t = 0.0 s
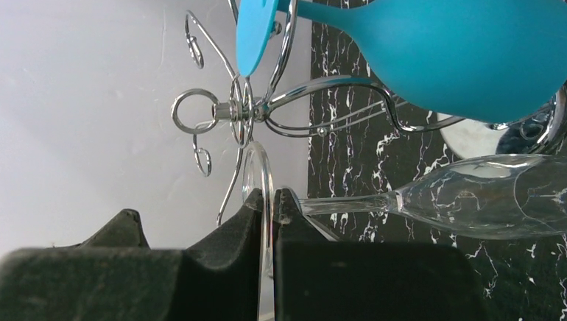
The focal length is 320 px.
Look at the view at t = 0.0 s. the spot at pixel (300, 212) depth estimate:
4 inches
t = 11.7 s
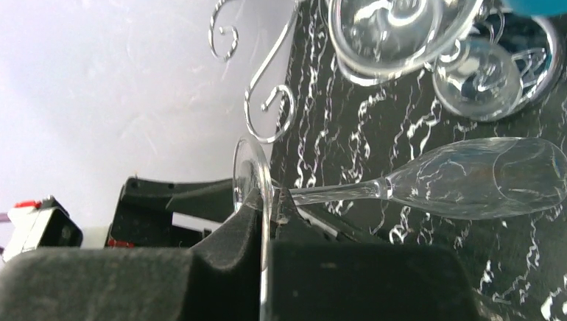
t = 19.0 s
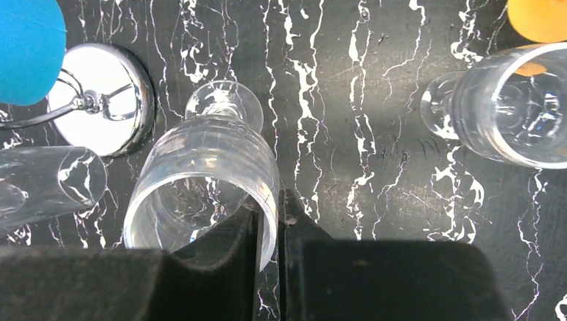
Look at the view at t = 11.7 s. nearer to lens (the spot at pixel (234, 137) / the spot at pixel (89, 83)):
the spot at pixel (89, 83)
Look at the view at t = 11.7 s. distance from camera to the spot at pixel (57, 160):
22 inches
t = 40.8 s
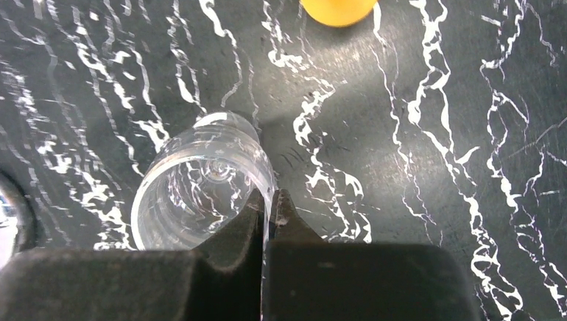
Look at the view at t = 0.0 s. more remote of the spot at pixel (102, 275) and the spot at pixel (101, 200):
the spot at pixel (101, 200)
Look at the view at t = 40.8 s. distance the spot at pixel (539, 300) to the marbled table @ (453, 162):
7 inches
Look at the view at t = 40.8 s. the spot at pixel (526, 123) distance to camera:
11 inches
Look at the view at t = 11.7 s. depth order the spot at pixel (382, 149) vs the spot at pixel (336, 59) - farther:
the spot at pixel (336, 59)
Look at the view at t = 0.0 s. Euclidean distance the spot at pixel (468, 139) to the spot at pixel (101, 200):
26 inches
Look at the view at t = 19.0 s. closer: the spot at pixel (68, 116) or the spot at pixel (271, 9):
the spot at pixel (271, 9)
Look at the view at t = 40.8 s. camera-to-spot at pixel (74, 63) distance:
13 inches
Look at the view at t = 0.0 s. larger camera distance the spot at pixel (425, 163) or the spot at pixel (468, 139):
the spot at pixel (425, 163)
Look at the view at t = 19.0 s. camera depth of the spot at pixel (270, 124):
14 inches
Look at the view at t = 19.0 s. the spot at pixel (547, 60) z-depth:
6 inches
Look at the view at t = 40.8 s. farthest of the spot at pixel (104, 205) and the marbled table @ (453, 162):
the spot at pixel (104, 205)
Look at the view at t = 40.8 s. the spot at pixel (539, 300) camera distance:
12 inches
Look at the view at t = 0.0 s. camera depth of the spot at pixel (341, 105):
26 inches
